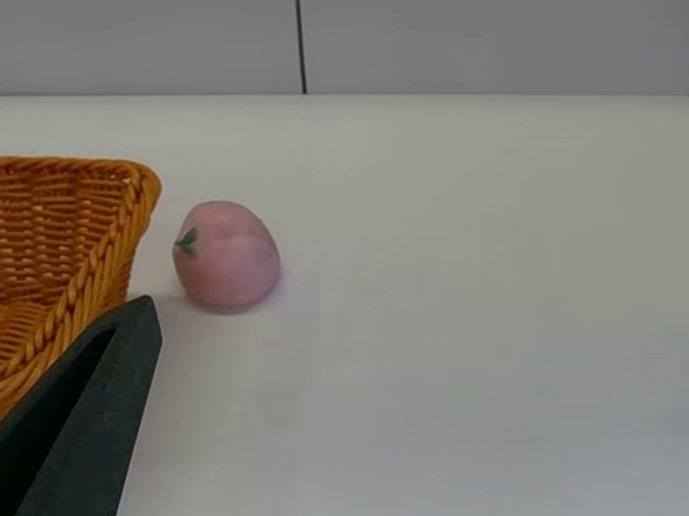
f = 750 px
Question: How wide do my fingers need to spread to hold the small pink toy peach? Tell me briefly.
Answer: That'd be about 2.3 inches.

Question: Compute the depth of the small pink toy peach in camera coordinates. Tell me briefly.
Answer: That's 16.1 inches.

